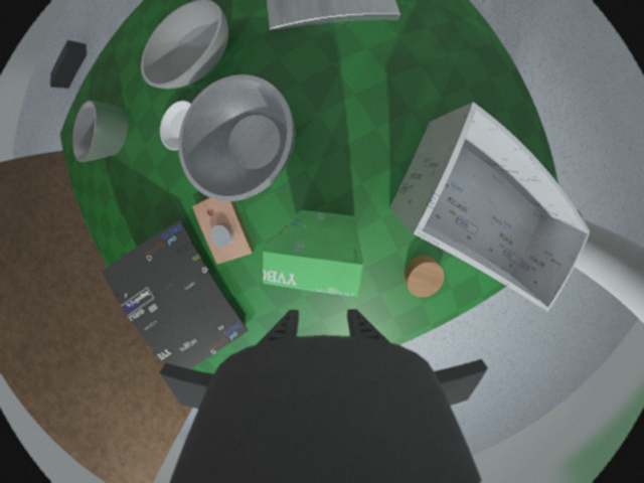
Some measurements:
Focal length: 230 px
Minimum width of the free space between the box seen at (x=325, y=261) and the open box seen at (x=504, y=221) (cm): 4cm
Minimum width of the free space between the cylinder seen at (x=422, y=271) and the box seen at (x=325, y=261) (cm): 7cm
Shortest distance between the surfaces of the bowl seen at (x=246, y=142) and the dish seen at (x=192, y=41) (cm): 5cm
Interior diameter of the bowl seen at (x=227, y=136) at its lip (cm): 10cm
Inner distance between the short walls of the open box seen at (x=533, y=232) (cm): 20cm
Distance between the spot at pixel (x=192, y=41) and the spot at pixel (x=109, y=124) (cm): 16cm
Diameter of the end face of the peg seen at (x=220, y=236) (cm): 3cm
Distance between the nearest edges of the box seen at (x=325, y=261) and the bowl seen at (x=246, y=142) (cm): 3cm
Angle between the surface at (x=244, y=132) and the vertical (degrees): 90°
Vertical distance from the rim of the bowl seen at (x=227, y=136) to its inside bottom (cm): 6cm
